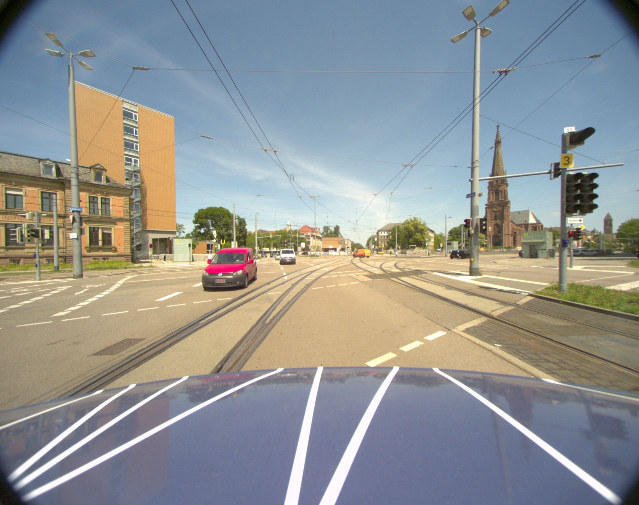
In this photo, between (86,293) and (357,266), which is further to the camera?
(357,266)

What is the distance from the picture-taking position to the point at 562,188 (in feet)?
20.9

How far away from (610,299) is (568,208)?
3.05 m

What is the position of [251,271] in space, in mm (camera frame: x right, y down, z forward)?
(-3387, 790, 10889)

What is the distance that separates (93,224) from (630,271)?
54127 mm

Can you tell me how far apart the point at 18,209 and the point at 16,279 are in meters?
18.6

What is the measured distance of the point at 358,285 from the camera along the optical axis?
1046cm

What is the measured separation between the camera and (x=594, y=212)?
5873 mm

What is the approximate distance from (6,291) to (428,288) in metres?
19.5

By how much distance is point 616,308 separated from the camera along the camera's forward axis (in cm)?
548

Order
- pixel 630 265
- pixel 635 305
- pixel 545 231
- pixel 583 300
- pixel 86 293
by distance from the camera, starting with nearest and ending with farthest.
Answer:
pixel 635 305
pixel 583 300
pixel 86 293
pixel 630 265
pixel 545 231

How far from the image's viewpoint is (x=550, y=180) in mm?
12155

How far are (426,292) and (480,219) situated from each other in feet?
20.4

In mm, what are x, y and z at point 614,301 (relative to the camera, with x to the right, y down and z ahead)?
(7906, 1261, 6046)

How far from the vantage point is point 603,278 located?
42.0ft

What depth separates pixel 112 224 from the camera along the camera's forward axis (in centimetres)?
3111

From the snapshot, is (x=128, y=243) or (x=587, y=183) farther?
(x=128, y=243)

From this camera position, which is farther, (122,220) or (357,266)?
(122,220)

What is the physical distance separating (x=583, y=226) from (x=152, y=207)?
75.5 metres

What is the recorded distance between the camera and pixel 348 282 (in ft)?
38.1

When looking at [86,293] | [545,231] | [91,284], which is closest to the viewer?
[86,293]

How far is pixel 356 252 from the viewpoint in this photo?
5375 centimetres

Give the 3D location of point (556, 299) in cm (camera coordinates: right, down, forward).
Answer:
(691, 129, 658)
